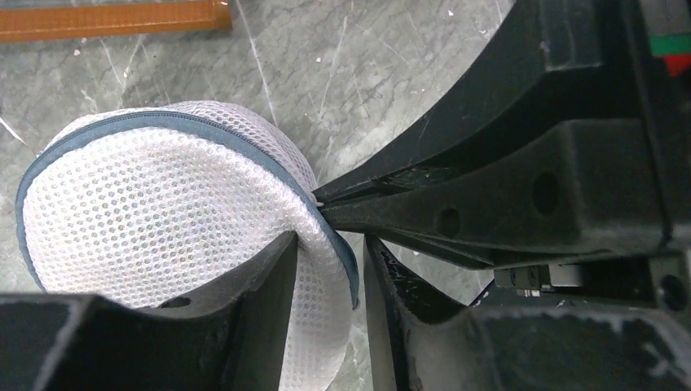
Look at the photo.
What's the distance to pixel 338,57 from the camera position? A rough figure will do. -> Approximately 0.30 m.
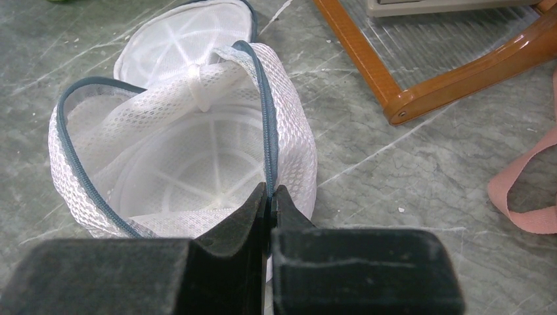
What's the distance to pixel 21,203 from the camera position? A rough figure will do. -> Approximately 0.27 m.
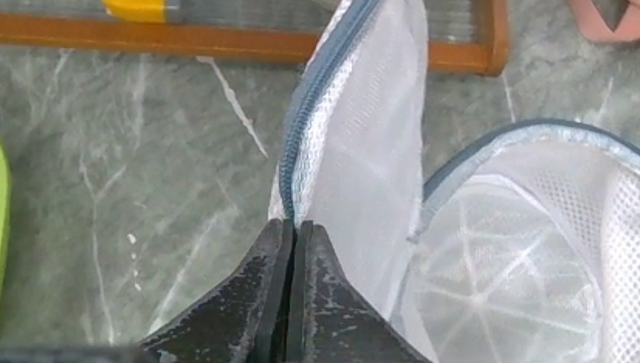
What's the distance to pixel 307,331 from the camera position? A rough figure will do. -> Approximately 0.09 m.
